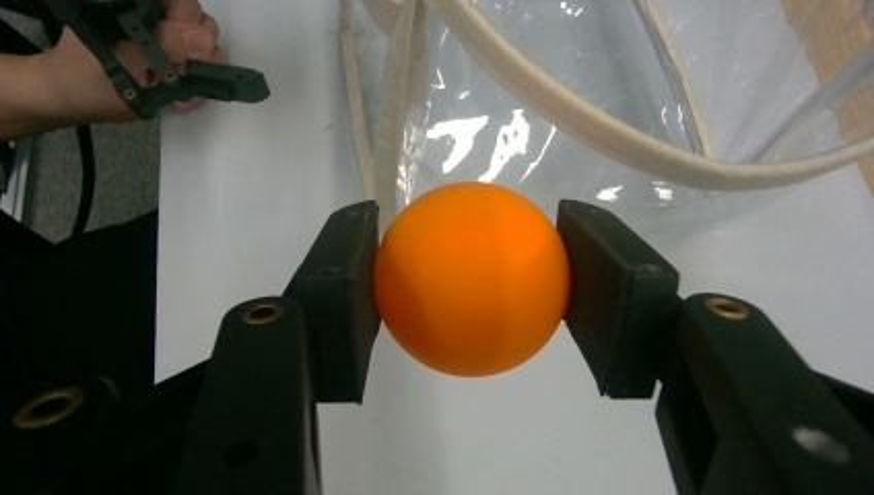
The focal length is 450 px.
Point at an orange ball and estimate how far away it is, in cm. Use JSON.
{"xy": [471, 275], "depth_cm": 8.8}
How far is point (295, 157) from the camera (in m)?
0.34
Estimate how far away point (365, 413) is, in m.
0.28
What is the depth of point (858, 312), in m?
0.28
